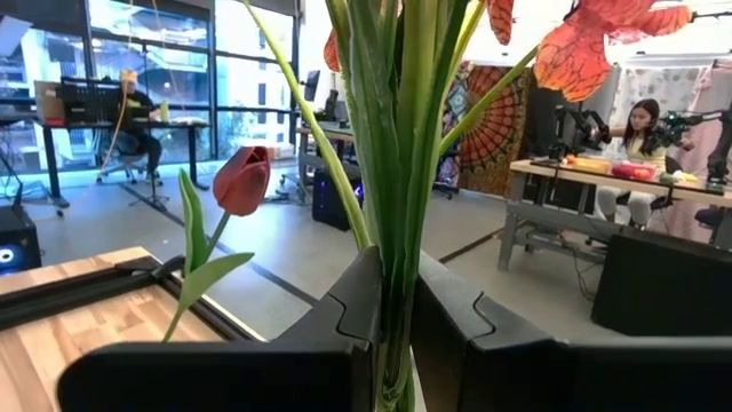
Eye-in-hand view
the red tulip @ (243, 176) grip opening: 0.034 m
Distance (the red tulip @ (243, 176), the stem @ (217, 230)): 0.060 m
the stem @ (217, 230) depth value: 0.263 m
